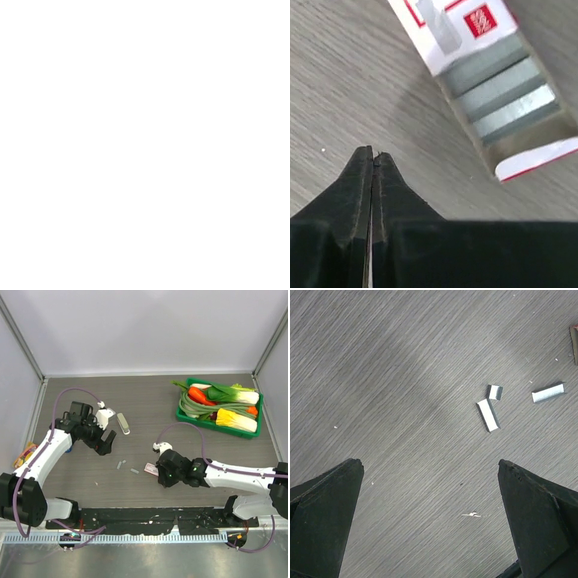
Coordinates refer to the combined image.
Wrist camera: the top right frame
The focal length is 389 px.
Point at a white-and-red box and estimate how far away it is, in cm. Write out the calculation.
Pixel: (457, 6)
Edges: (421, 57), (507, 7)
Apparent size = sqrt((507 - 421)**2 + (57 - 7)**2) = 99 px
Actual size ~ 3.8 cm
Depth = focal length * actual size / apparent size = 389 * 3.8 / 99 = 14.9 cm
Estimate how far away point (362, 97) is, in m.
0.18
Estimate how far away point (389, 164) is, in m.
0.12
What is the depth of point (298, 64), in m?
0.19
